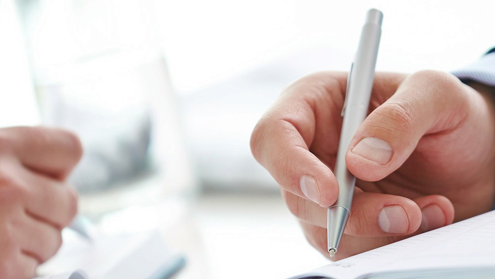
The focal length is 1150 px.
| viewer distance to the silver pen seen at (352, 123) | 62.2 centimetres |
| the silver pen seen at (352, 123) span | 13.7 centimetres |
| the silver pen seen at (352, 123) real width | 1.0 centimetres |
| range the open notebook seen at (463, 277) to the silver pen seen at (352, 123) | 16.3 centimetres |
